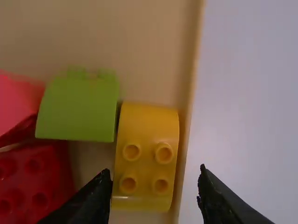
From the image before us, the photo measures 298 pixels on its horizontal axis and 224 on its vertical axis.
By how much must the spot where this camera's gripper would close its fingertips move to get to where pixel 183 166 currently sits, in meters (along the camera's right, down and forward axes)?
(0.019, 0.000, 0.022)

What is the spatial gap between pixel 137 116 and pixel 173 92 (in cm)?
3.2

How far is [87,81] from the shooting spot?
9.2 cm

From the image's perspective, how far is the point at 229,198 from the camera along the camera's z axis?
6.4 centimetres

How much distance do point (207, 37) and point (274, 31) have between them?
48 mm

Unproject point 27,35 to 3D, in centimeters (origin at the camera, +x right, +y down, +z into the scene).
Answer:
(-7.1, -4.4, 10.2)

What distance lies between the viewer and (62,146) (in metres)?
0.101

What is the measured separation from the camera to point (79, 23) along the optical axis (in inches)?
4.14

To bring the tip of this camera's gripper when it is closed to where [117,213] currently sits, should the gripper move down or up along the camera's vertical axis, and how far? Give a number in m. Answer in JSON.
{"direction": "down", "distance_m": 0.029}

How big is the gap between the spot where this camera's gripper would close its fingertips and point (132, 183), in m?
0.012

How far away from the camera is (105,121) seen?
0.082m

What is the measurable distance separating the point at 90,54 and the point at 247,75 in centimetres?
10.2

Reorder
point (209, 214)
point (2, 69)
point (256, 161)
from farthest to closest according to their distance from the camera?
point (256, 161) > point (2, 69) > point (209, 214)

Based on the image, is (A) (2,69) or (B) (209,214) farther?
(A) (2,69)

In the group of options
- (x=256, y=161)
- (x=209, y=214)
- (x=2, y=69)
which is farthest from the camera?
(x=256, y=161)

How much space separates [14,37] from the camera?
101 millimetres

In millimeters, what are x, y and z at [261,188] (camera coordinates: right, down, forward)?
(76, 52, 126)

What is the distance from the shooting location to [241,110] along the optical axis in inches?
4.77

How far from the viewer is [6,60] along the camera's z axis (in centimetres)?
10.3

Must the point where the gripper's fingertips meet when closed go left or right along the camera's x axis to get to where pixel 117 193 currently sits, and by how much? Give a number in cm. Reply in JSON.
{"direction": "left", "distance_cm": 1.8}

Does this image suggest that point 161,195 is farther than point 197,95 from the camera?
No

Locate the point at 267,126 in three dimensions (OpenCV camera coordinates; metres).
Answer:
(0.079, 0.009, 0.124)

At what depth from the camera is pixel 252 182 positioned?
0.125 meters

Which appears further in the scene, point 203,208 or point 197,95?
point 197,95

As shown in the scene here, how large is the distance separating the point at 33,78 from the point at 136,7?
73mm

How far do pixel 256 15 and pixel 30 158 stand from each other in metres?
0.155
